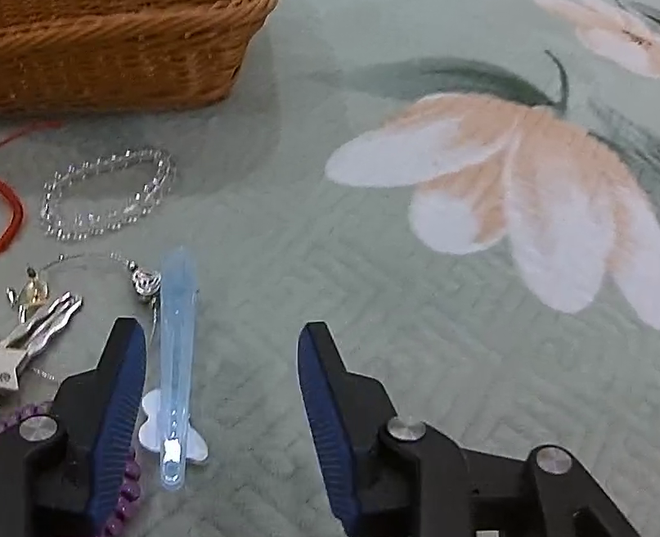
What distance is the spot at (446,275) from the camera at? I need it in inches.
7.6in.
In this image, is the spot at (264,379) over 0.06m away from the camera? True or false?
True.
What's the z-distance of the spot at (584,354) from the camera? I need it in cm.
17.2cm.
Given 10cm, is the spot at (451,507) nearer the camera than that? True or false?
True.
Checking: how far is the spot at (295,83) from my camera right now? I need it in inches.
10.9in.
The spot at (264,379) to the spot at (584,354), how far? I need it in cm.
11.9cm.
